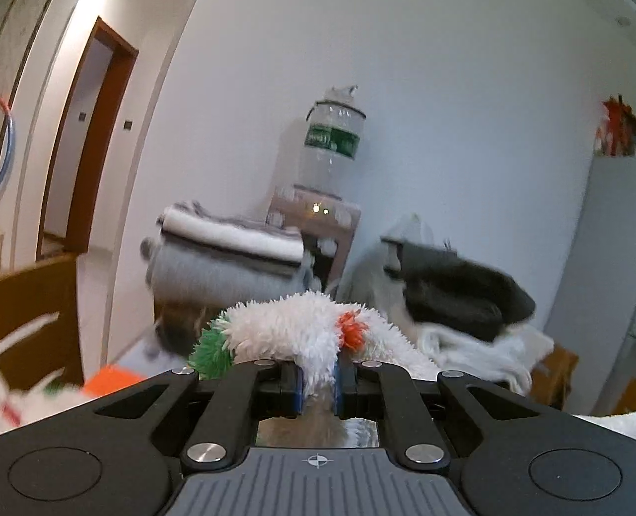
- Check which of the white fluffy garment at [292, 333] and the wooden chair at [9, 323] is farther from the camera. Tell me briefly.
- The wooden chair, it's more distant.
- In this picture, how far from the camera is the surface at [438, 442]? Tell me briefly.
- It's roughly 0.06 m from the lens.
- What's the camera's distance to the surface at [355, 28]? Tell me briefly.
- That's 1.21 m.
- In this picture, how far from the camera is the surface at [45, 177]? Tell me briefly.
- 2.25 m, roughly.
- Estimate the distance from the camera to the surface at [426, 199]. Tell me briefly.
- Roughly 1.34 m.
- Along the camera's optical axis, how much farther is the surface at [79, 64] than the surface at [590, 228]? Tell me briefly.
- About 0.85 m.
